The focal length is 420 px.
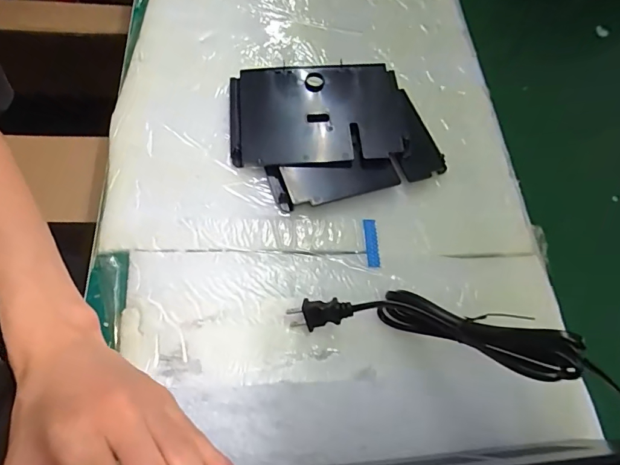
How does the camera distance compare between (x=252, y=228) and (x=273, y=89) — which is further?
(x=273, y=89)

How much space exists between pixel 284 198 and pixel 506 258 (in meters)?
0.222

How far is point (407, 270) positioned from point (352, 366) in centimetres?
10.4

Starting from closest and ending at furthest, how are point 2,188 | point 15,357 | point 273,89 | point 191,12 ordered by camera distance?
1. point 15,357
2. point 2,188
3. point 273,89
4. point 191,12

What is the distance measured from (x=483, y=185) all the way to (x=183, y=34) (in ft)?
1.326

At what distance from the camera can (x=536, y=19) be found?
2.243 feet

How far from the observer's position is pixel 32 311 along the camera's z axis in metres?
0.240

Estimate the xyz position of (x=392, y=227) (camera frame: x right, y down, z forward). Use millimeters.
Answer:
(80, -5, 417)

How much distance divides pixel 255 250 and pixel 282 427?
153 millimetres

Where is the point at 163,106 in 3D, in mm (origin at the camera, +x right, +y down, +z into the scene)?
(-164, -141, 455)

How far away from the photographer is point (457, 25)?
0.569 metres

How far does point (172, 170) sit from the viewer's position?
41.9 centimetres

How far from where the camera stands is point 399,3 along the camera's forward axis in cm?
54.9

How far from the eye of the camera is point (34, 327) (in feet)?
0.770

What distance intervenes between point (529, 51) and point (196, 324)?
2.273 ft

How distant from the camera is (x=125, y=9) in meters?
0.940

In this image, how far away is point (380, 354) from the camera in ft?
1.215

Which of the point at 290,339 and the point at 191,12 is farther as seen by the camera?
the point at 191,12

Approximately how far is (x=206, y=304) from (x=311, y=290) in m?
0.095

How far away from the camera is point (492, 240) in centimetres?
42.7

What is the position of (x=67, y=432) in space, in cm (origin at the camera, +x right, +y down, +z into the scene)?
(-11.1, 9.1, 18.1)

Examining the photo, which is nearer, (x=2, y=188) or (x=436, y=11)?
(x=2, y=188)

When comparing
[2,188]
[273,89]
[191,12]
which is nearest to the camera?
[2,188]
